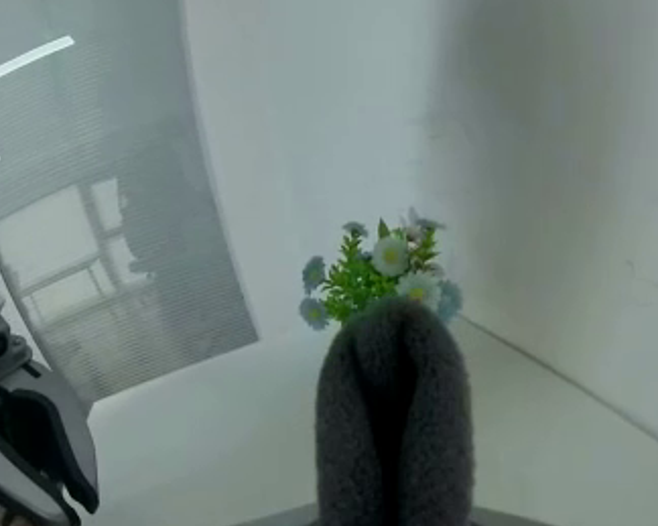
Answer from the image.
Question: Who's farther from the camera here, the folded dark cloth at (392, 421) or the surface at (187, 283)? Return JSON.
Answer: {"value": "surface at (187, 283)"}

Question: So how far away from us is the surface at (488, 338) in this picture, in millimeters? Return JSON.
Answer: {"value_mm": 379}

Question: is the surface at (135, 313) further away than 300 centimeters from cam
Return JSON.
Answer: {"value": false}

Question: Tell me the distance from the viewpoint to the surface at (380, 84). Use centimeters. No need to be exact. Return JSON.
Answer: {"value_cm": 53}

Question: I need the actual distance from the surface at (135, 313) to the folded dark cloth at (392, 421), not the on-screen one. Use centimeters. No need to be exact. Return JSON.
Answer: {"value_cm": 184}

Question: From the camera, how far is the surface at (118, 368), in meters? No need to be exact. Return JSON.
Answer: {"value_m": 1.61}

